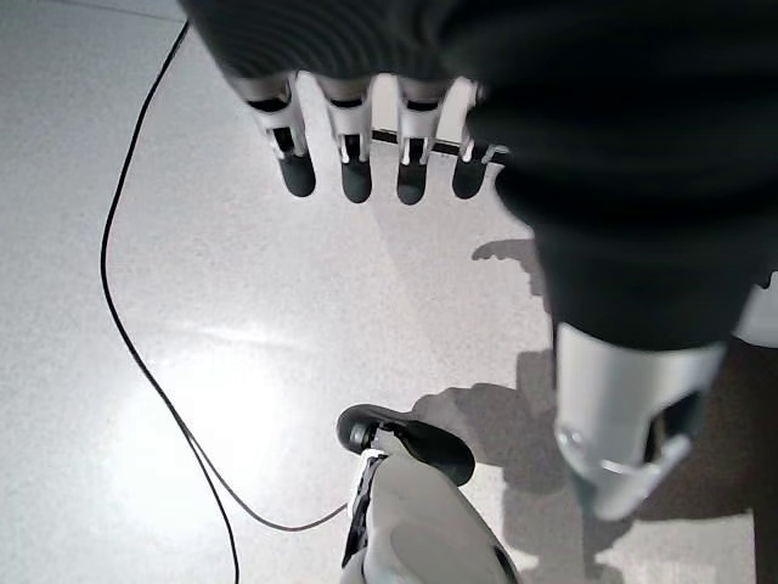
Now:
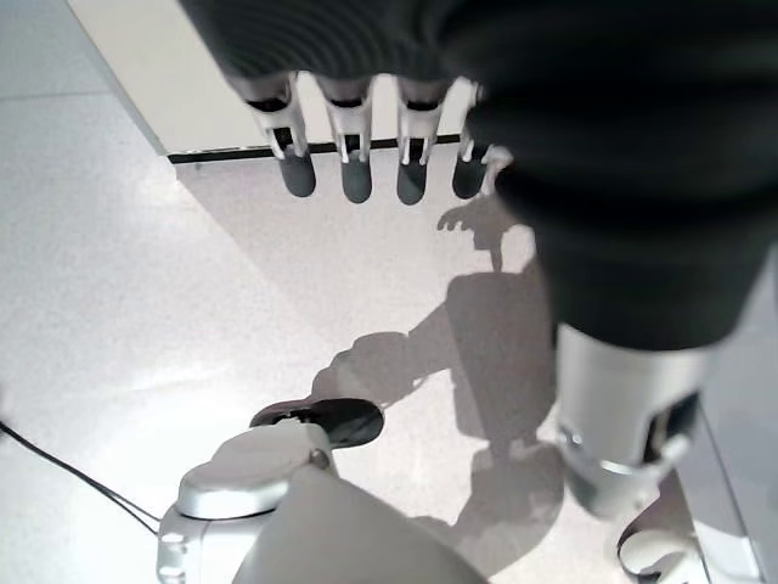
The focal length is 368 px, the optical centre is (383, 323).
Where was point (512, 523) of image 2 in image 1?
out of view
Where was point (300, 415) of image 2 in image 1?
[395, 430]
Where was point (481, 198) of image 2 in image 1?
hidden
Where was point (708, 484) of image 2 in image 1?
out of view
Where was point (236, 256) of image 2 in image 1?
[378, 242]
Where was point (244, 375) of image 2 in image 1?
[348, 363]
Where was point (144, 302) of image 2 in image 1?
[281, 259]
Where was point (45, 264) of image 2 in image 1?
[208, 194]
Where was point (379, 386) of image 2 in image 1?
[477, 427]
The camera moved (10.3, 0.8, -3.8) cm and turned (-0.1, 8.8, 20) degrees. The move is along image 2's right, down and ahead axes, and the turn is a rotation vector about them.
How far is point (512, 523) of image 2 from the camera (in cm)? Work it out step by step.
In image 1: out of view, so can't triangulate
Estimated depth ≈ 57.4 cm
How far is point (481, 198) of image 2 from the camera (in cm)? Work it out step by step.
In image 1: hidden, so can't triangulate
Estimated depth ≈ 70.0 cm
